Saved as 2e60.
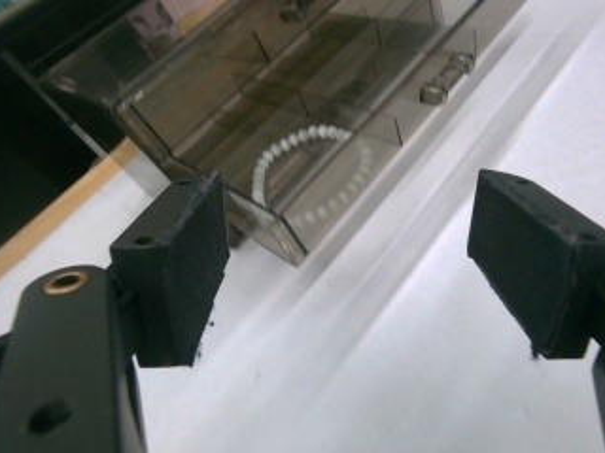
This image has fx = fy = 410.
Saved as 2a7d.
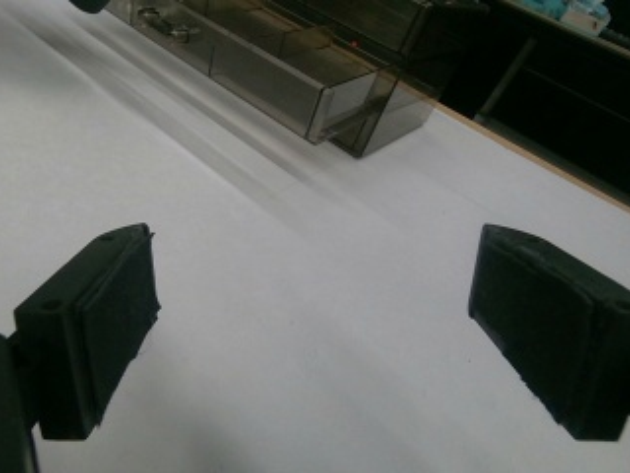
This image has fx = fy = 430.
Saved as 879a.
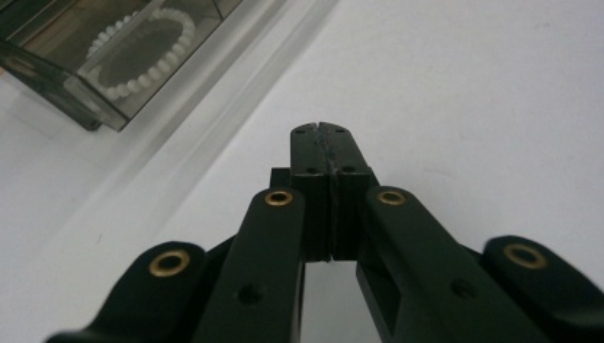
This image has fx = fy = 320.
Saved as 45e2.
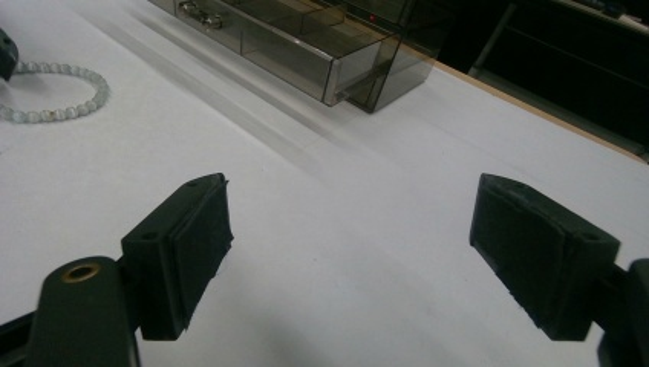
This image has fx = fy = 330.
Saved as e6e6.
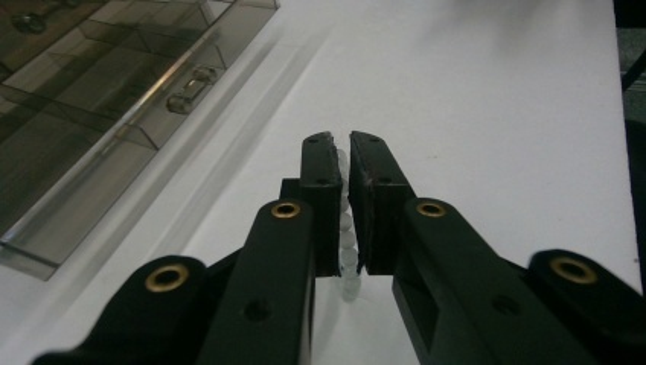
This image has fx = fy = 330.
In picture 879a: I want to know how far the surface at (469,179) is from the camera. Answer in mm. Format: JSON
{"estimate_mm": 118}
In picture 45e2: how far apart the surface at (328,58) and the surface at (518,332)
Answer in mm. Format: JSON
{"estimate_mm": 171}
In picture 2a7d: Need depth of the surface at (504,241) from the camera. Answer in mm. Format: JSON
{"estimate_mm": 95}
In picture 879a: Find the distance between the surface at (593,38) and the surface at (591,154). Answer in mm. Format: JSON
{"estimate_mm": 59}
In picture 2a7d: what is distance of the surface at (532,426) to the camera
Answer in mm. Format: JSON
{"estimate_mm": 175}
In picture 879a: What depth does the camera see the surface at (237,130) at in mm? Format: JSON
{"estimate_mm": 166}
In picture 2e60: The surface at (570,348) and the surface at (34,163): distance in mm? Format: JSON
{"estimate_mm": 1674}
